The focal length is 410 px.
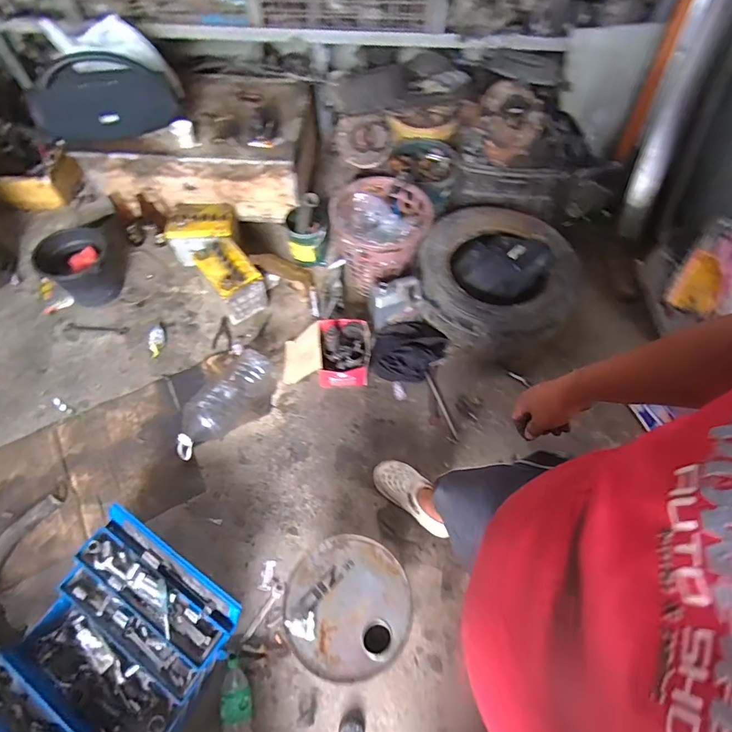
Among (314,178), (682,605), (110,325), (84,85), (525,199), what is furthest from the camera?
(314,178)

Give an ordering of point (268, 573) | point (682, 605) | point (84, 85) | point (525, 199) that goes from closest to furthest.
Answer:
point (682, 605) → point (268, 573) → point (84, 85) → point (525, 199)

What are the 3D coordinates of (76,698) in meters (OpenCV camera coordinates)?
(-0.752, 0.867, 1.080)

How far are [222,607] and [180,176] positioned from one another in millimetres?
1474

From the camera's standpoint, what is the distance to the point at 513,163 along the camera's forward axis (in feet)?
5.713

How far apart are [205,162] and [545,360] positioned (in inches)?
57.30

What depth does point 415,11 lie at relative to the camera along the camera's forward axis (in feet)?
5.320

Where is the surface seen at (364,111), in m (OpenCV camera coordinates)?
(-0.001, -1.019, 1.675)

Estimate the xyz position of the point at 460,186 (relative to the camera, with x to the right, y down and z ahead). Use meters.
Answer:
(0.413, -0.779, 1.803)

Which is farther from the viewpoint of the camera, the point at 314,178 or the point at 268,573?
the point at 314,178

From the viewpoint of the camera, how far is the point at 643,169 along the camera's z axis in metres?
1.919

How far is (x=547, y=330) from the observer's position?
4.948 ft

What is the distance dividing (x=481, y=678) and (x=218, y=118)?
72.52 inches

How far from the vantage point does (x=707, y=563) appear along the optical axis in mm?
202

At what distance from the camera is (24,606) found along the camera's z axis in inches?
47.33

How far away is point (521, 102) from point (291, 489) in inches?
66.53

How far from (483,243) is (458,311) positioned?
0.381 meters

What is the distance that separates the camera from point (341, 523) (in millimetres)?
1324

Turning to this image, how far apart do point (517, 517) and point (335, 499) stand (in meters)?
1.057

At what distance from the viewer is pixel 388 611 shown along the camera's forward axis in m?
0.895

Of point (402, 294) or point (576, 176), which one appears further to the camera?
point (576, 176)

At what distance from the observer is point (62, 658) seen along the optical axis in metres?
1.133

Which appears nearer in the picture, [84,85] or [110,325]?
[84,85]
